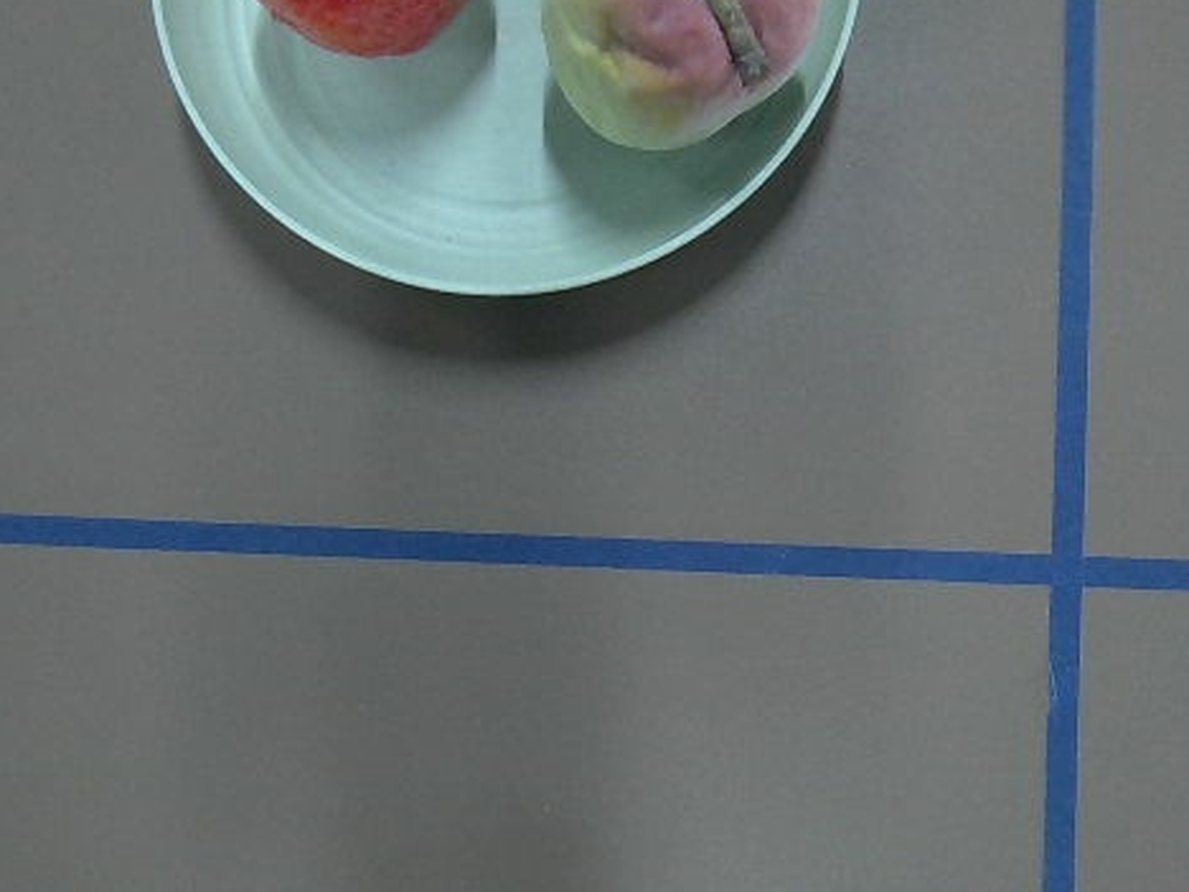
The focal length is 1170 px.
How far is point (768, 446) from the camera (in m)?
0.39
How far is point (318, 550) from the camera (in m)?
0.39
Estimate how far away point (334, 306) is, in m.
0.40
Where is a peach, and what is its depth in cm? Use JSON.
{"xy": [661, 52], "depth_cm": 32.9}
